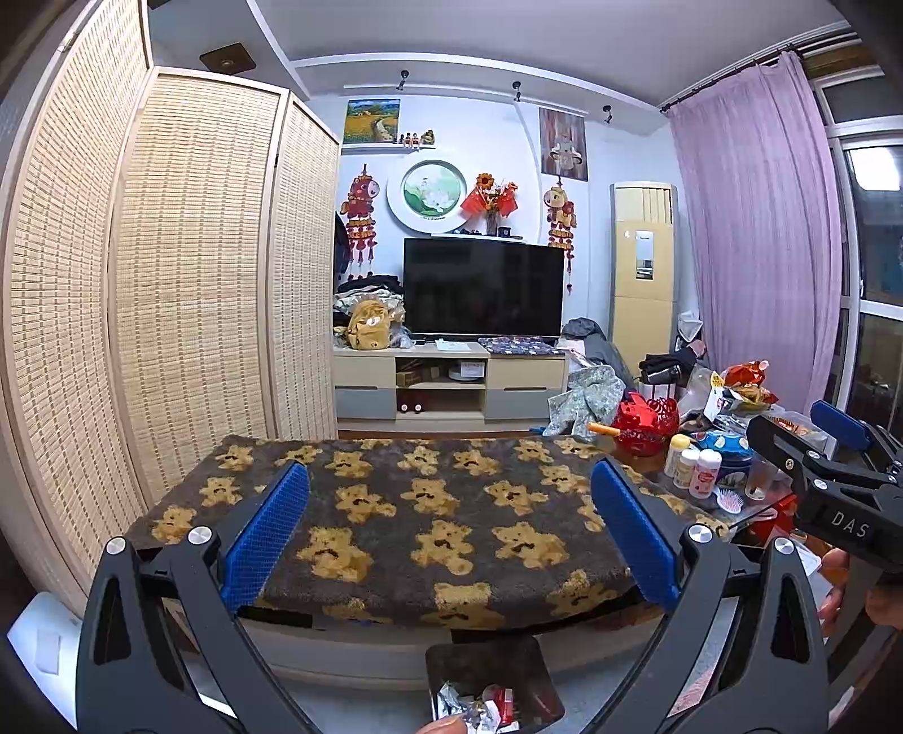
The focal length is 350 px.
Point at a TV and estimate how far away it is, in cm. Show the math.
Pixel: (483, 285)
Opposite edges: (402, 287), (564, 289)
Size in pixels = sqrt((564 - 402)^2 + (289 - 287)^2) = 162 px
True size ≈ 110.2 cm
Depth = focal length * true size / size in pixels = 350 * 110.2 / 162 = 238.1 cm
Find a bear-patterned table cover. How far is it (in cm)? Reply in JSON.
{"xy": [429, 509], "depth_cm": 61.7}
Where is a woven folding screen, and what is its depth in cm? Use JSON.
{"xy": [170, 283], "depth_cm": 64.8}
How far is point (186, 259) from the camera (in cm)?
67.5
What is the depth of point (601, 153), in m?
2.262
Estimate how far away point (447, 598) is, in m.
0.402
